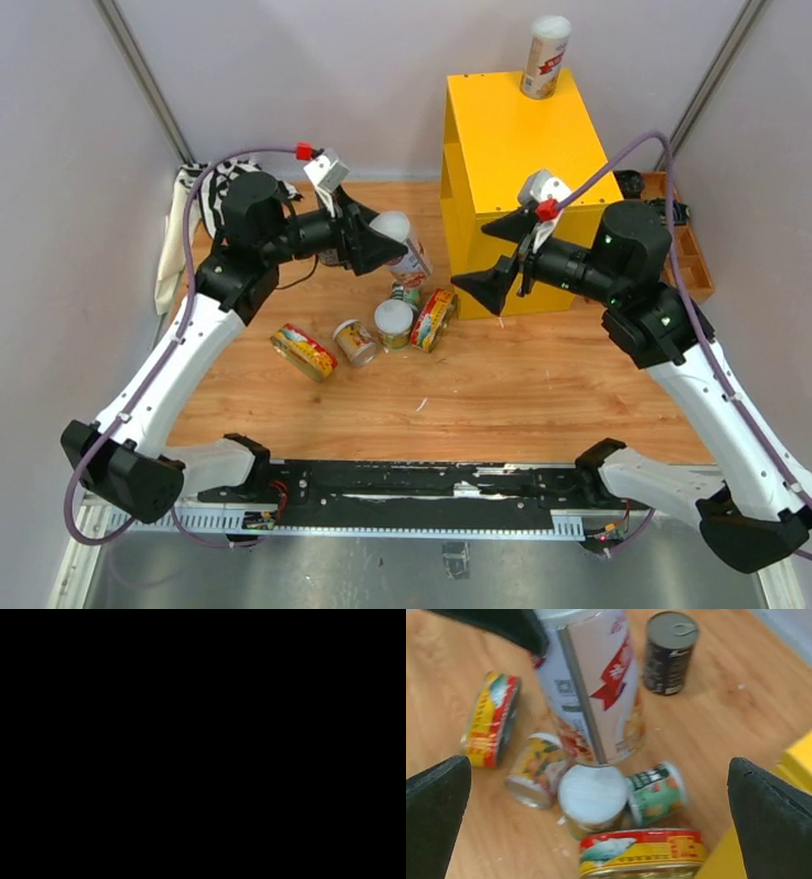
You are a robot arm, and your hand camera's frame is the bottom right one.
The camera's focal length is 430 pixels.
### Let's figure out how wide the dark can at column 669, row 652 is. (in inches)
Probably around 2.6 in.

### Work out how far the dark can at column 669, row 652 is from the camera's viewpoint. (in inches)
23.2 in.

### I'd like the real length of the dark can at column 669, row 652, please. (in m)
It comes to about 0.126 m.

